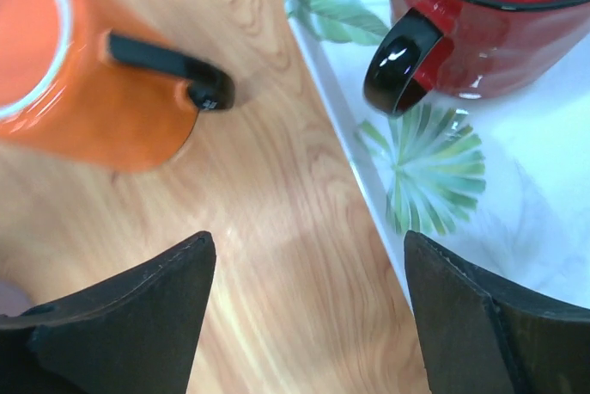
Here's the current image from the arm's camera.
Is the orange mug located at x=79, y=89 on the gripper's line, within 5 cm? No
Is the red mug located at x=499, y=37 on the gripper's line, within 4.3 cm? No
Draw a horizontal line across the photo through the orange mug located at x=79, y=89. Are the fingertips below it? Yes
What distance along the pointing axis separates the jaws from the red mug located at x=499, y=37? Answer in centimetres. 3.7 cm
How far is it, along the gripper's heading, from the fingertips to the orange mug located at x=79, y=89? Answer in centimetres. 4.5 cm
